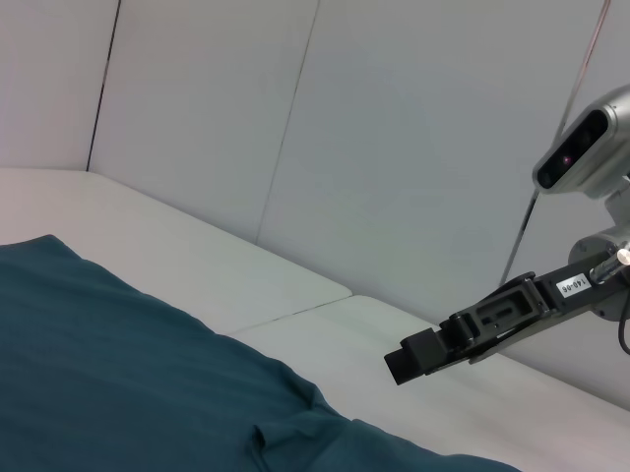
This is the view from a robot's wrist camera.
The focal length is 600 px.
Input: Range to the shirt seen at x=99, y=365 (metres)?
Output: It's roughly 0.480 m from the lens.
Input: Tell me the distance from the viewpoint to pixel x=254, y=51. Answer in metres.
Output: 0.958 m from the camera.
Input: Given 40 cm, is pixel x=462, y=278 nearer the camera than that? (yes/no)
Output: no
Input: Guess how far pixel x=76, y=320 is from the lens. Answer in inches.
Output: Pixel x=76, y=320 sits about 21.3 in away.
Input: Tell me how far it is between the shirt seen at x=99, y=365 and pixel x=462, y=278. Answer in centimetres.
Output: The distance is about 51.9 cm.
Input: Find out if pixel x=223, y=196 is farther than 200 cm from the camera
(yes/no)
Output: no
